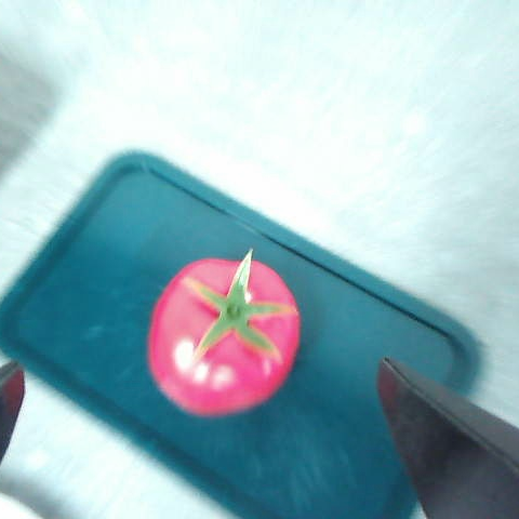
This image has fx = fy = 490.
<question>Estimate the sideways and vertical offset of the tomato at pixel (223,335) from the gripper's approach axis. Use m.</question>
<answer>right: 0.010 meters, down: 0.044 meters</answer>
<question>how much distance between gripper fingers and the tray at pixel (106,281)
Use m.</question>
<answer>0.194 meters</answer>
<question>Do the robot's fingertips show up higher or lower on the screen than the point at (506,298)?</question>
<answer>lower</answer>
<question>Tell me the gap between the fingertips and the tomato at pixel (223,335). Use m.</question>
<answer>0.105 meters</answer>
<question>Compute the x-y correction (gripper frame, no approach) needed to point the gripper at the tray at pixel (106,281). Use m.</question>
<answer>left: 0.060 meters, down: 0.053 meters</answer>
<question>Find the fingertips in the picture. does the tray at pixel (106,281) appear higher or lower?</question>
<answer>higher</answer>
